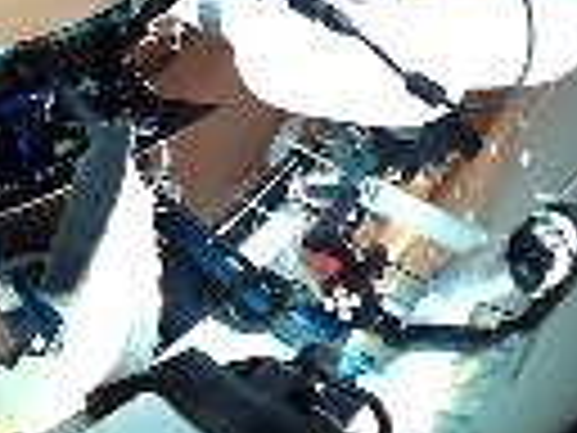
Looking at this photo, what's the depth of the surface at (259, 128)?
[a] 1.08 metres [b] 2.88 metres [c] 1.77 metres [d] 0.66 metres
b

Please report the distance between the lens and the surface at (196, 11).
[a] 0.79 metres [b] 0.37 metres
b

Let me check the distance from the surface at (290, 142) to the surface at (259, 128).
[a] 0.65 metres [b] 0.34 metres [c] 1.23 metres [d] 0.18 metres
a

